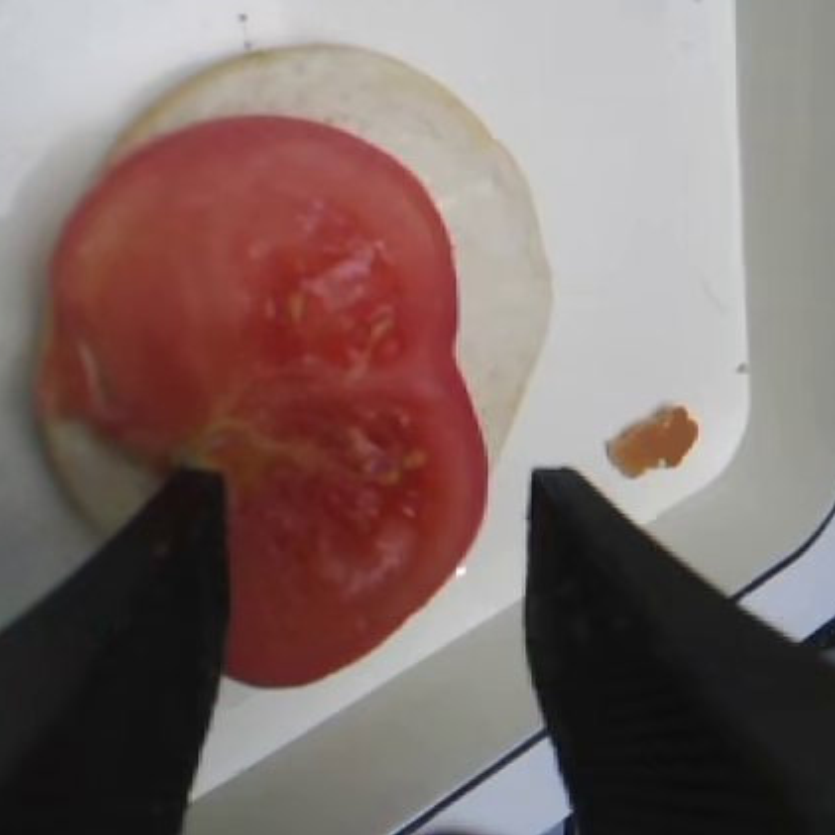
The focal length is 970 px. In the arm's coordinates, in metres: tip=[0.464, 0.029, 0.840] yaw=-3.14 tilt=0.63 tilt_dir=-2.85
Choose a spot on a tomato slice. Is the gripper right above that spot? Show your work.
Tomato slice: at (254, 300)
Spot straight below the gripper: (263, 470)
Error right in the image: about -0.001 m
Error up in the image: about 0.026 m
Image right, in the arm's axes = (cos(yaw), sin(yaw)) = (cos(-3.14), sin(-3.14)) = (-1.000, -0.002)
Image up, in the arm's axes = (-sin(yaw), cos(yaw)) = (0.002, -1.000)
Move = error right * image right + error up * image up = -0.001 * (-1.000, -0.002) + 0.026 * (0.002, -1.000) = (0.001, -0.026) m
Target = tip + move = (0.464, 0.029) + (0.001, -0.026) = (0.465, 0.003) m
Distance to move = sqrt(0.001^2 + (-0.026)^2) = 0.026 m
Lined up (within 0.02 m)? 0.026 >= 0.02, so no
